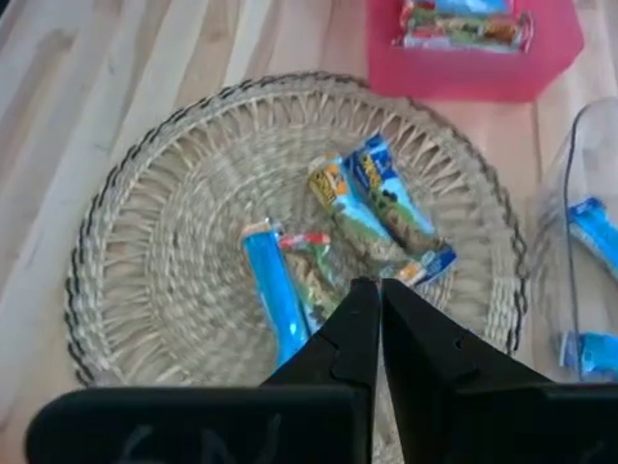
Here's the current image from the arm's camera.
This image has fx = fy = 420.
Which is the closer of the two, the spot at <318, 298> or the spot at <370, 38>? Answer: spot at <318, 298>
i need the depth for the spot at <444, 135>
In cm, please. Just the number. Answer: 37.7
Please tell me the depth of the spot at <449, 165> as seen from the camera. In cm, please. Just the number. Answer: 36.5
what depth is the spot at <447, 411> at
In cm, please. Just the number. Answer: 6.0
